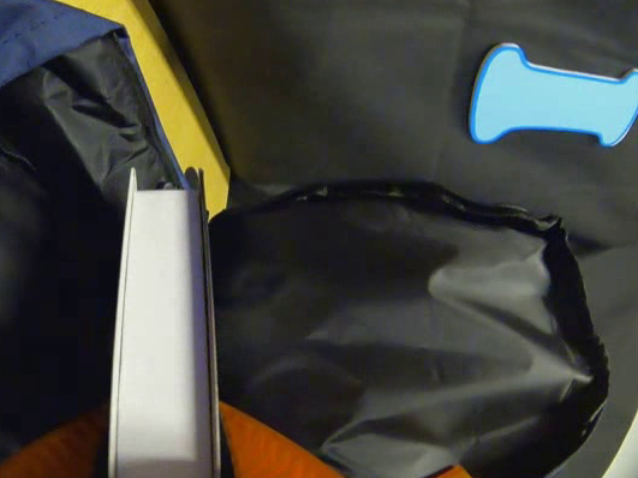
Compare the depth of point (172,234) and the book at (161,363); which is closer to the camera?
the book at (161,363)
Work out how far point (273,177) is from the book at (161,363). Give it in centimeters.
47.1cm
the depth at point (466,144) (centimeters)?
47.2cm
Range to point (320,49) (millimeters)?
345mm
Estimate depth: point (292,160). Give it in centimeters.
52.1cm
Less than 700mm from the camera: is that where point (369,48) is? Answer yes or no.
yes
